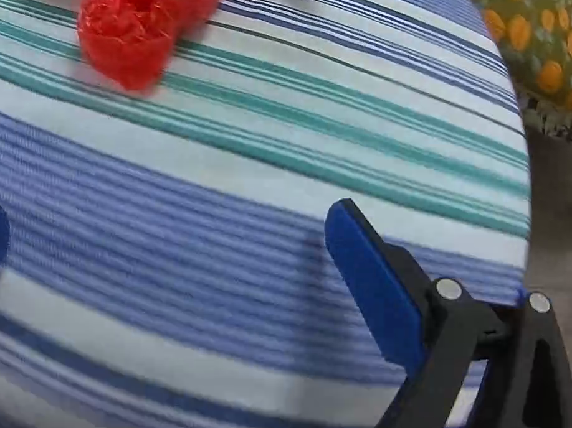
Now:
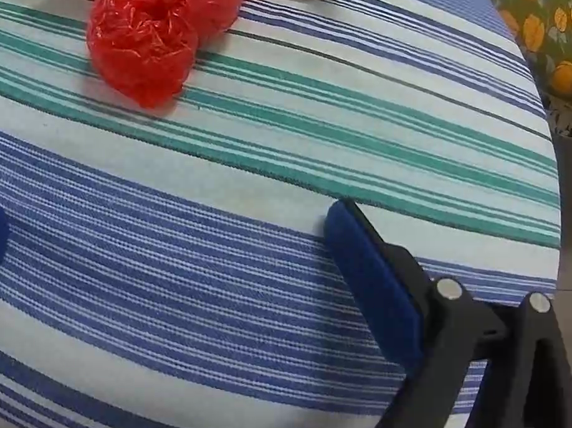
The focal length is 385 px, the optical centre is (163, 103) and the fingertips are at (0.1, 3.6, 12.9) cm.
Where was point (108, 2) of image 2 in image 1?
out of view
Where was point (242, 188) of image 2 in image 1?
[213, 164]
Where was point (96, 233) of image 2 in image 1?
[80, 201]
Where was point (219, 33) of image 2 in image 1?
[198, 23]
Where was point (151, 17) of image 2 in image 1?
[135, 8]
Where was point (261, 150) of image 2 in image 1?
[232, 131]
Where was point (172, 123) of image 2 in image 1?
[152, 104]
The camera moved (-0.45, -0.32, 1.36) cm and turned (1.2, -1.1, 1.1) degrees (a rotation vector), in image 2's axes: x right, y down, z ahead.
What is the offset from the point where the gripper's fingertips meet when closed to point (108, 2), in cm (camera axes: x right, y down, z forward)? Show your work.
In image 1: out of view, so can't triangulate
Estimated depth ≈ 13.2 cm
Right of the camera = (x − centre x) × depth ÷ focal length = (108 − 163) × 13.2 ÷ 385 = -1.9 cm
Down from the camera = (y − centre y) × depth ÷ focal length = (2 − 103) × 13.2 ÷ 385 = -3.5 cm
From the fingertips = (right, down, depth) − fingertips = (-1.9, -3.5, 13.2) − (0.1, 3.6, 12.9) = (-2.0, -7.1, 0.3) cm
Is that point where the fingertips would close? no
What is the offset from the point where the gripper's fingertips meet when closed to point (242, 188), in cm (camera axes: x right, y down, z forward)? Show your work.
In image 1: (213, 164)
Lens distortion: too large to triangulate
Estimated depth ≈ 11.9 cm
Right of the camera = (x − centre x) × depth ÷ focal length = (242 − 163) × 11.9 ÷ 385 = 2.4 cm
Down from the camera = (y − centre y) × depth ÷ focal length = (188 − 103) × 11.9 ÷ 385 = 2.6 cm
From the fingertips = (right, down, depth) − fingertips = (2.4, 2.6, 11.9) − (0.1, 3.6, 12.9) = (2.3, -1.0, -1.0) cm
Is that point where the fingertips would close? maybe
